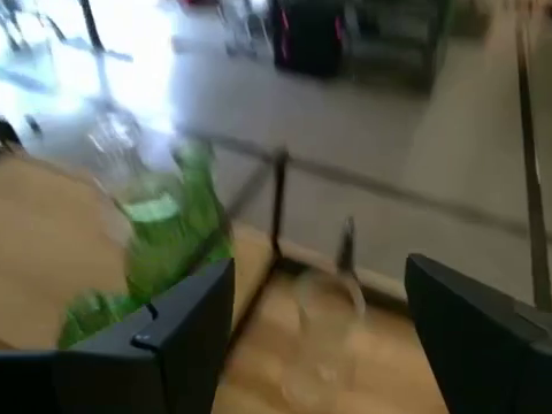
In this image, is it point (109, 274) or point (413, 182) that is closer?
point (109, 274)

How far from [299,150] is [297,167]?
17.0cm

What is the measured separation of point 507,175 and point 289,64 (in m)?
1.789

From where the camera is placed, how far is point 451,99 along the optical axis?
9.089 feet

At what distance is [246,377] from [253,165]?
174.7 cm

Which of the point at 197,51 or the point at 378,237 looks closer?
the point at 378,237

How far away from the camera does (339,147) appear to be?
221.6cm

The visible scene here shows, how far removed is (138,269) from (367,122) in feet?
7.685

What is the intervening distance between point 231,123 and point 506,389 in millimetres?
2388

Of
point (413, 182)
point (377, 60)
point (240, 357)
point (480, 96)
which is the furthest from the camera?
point (377, 60)

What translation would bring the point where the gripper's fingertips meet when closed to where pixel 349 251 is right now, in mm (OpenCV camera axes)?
(74, 34, 335)

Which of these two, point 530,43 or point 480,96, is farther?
point 530,43

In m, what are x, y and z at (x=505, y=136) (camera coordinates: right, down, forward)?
(1.515, -0.467, 2.407)

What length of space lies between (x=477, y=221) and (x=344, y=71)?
69.23 inches

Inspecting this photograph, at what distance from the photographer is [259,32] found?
350.0cm

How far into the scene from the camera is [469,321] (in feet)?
0.237

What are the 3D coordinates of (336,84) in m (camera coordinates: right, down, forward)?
(0.467, -0.942, 2.861)

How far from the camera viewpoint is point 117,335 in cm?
6.3

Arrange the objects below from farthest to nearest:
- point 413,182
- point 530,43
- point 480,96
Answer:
point 530,43 > point 480,96 > point 413,182

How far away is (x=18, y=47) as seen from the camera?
122.33 inches

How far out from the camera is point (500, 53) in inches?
138.67

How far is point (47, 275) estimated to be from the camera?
379 millimetres

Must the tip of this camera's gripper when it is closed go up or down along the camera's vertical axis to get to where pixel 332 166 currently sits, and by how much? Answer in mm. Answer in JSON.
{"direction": "up", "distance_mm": 246}

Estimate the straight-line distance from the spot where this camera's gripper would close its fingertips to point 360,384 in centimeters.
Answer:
29.3

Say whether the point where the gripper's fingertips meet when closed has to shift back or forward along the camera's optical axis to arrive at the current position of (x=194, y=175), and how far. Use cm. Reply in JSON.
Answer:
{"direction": "forward", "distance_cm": 21.8}

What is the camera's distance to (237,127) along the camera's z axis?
234.3 centimetres

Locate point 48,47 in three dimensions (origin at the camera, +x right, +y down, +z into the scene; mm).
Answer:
(-1885, -1324, 3135)
